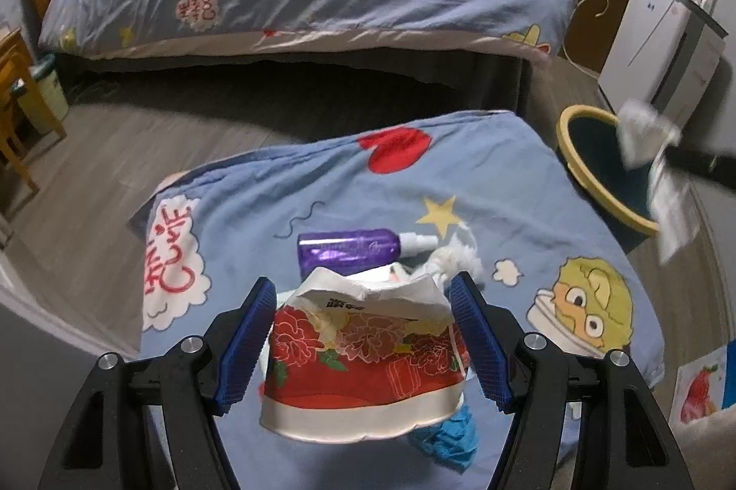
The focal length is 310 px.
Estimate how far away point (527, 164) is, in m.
0.367
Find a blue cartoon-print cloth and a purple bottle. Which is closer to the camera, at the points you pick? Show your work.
Blue cartoon-print cloth: pixel (232, 217), depth ≈ 29.9 cm
Purple bottle: pixel (346, 252), depth ≈ 26.4 cm
Depths: 26.4 < 29.9
Answer: purple bottle
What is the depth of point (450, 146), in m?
0.379
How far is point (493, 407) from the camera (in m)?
0.201
